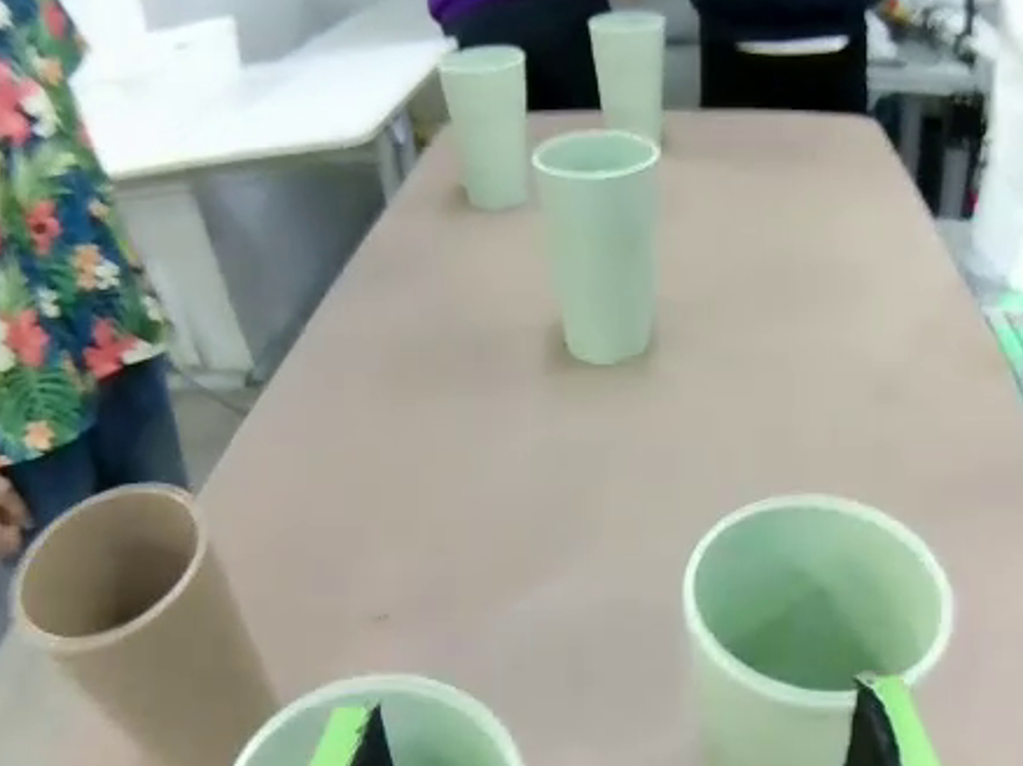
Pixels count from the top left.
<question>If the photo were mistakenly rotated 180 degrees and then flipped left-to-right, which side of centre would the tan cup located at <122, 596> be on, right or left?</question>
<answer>Left</answer>
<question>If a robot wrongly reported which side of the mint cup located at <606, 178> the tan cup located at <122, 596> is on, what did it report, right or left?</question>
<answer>Right</answer>
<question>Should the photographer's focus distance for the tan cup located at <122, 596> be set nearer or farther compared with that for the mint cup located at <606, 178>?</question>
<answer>Nearer</answer>
